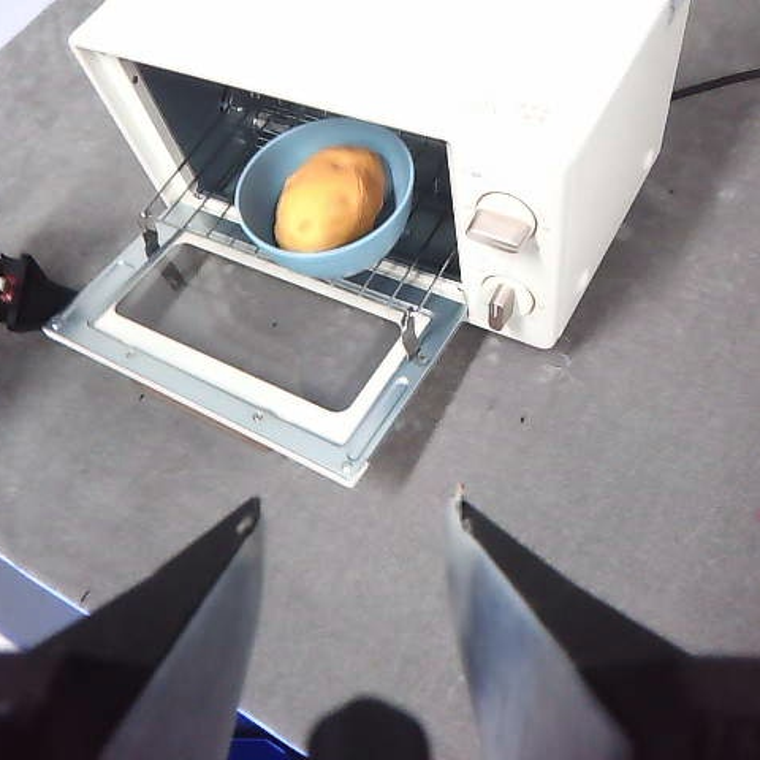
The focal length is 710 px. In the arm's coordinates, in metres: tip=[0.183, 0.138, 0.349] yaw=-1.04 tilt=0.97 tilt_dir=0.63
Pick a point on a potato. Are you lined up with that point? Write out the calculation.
Potato: at (331, 198)
Spot straight below the gripper: (436, 748)
Gap right in the picture ~ -0.041 m
Gap up in the picture ~ 0.282 m
Picture right, in the arm's axes = (cos(yaw), sin(yaw)) = (cos(-1.04), sin(-1.04)) = (0.506, -0.862)
Picture up, in the arm's axes = (-sin(yaw), cos(yaw)) = (0.862, 0.506)
Move = gap right * picture right + gap up * picture up = -0.041 * (0.506, -0.862) + 0.282 * (0.862, 0.506) = (0.222, 0.178) m
New position = tip + move = (0.183, 0.138) + (0.222, 0.178) = (0.405, 0.316) m
Length of the move = sqrt(0.222**2 + 0.178**2) = 0.285 m
Lined up (within 0.02 m)? 0.285 >= 0.02, so no
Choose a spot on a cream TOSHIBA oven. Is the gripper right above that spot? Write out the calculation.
Cream TOSHIBA oven: at (524, 103)
Spot straight below the gripper: (436, 748)
Gap right in the picture ~ 0.071 m
Gap up in the picture ~ 0.274 m
Picture right, in the arm's axes = (cos(yaw), sin(yaw)) = (cos(-1.04), sin(-1.04)) = (0.506, -0.862)
Picture up, in the arm's axes = (-sin(yaw), cos(yaw)) = (0.862, 0.506)
Move = gap right * picture right + gap up * picture up = 0.071 * (0.506, -0.862) + 0.274 * (0.862, 0.506) = (0.272, 0.077) m
New position = tip + move = (0.183, 0.138) + (0.272, 0.077) = (0.455, 0.215) m
Length of the move = sqrt(0.272**2 + 0.077**2) = 0.283 m
Lined up (within 0.02 m)? 0.283 >= 0.02, so no
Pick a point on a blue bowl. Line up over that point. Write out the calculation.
Blue bowl: at (260, 182)
Spot straight below the gripper: (436, 748)
Gap right in the picture ~ -0.092 m
Gap up in the picture ~ 0.319 m
Picture right, in the arm's axes = (cos(yaw), sin(yaw)) = (cos(-1.04), sin(-1.04)) = (0.506, -0.862)
Picture up, in the arm's axes = (-sin(yaw), cos(yaw)) = (0.862, 0.506)
Move = gap right * picture right + gap up * picture up = -0.092 * (0.506, -0.862) + 0.319 * (0.862, 0.506) = (0.228, 0.241) m
New position = tip + move = (0.183, 0.138) + (0.228, 0.241) = (0.411, 0.379) m
Length of the move = sqrt(0.228**2 + 0.241**2) = 0.332 m
Lined up before the move (within 0.02 m)? 0.332 >= 0.02, so no
